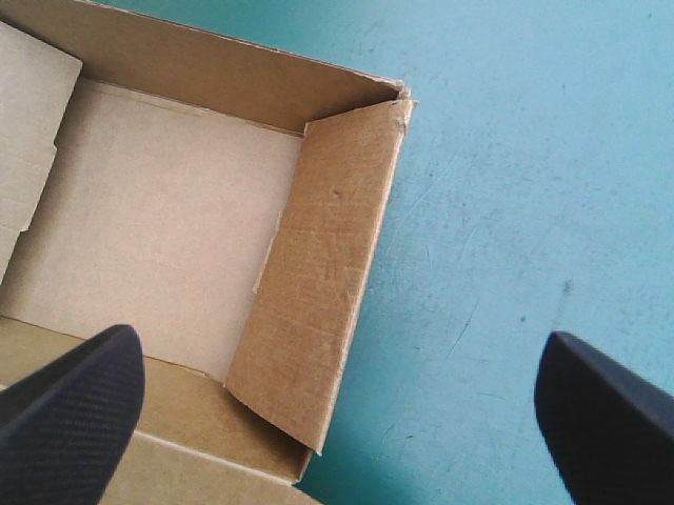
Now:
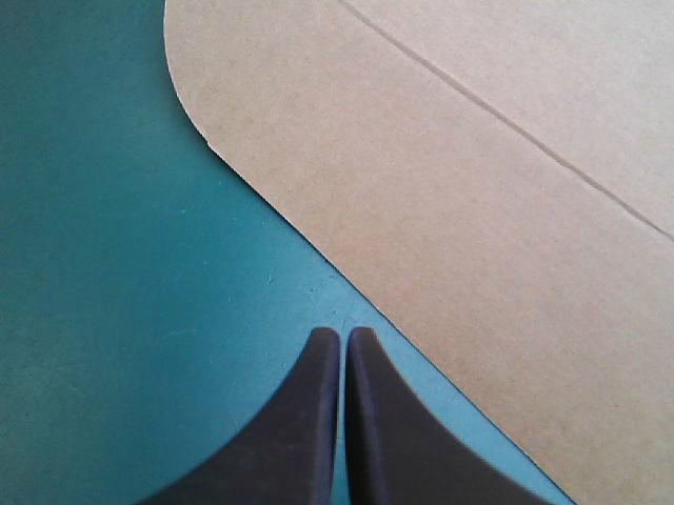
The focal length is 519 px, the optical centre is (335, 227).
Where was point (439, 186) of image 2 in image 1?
out of view
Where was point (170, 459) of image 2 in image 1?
out of view
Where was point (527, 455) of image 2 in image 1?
out of view
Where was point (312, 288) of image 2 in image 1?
out of view
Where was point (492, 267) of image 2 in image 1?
out of view
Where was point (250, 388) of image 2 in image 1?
out of view
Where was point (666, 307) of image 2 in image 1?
out of view
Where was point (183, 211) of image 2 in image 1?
out of view
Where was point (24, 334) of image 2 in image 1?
out of view
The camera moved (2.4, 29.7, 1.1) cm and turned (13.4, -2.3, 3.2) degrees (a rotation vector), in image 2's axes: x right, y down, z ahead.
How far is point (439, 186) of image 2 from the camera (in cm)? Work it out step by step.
In image 1: out of view, so can't triangulate
Depth by eye ≈ 25.2 cm
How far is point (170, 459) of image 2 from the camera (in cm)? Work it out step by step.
In image 1: out of view, so can't triangulate
Depth by eye ≈ 20.8 cm
